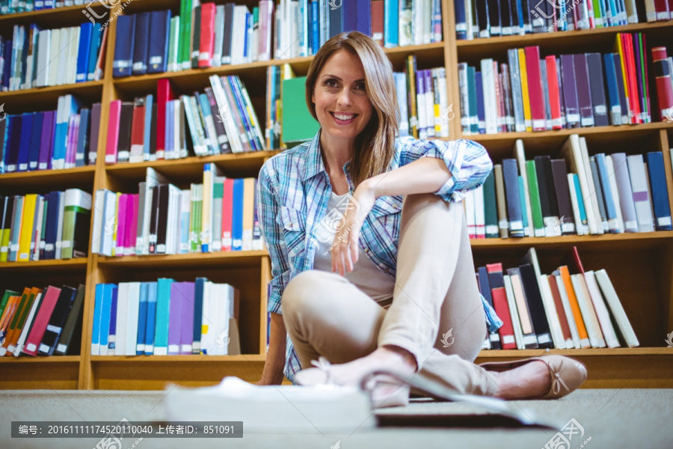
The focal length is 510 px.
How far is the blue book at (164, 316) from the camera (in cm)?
182.8
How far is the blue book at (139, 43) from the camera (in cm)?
209.0
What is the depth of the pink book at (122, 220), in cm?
195.1
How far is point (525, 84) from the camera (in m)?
1.76
